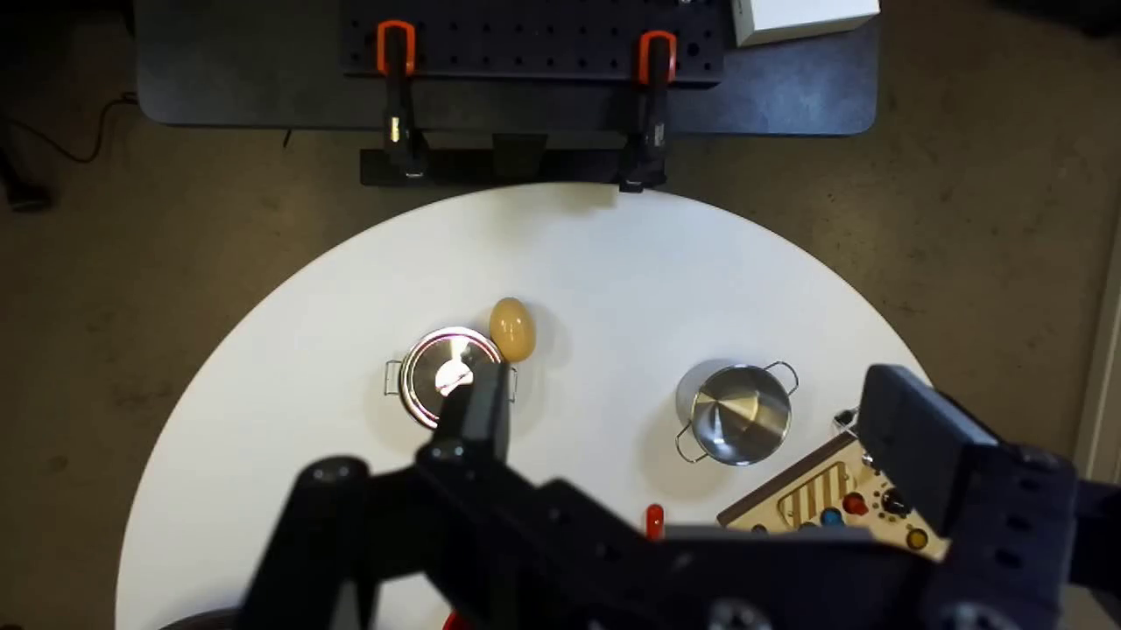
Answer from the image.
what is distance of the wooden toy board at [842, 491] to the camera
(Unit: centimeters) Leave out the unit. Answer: 65.7
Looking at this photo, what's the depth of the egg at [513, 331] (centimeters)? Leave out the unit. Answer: 60.2
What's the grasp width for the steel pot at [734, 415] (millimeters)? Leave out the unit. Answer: 111
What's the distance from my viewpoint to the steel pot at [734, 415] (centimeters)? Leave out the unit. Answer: 59.9
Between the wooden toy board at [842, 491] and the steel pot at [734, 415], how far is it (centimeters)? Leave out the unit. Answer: 16.3
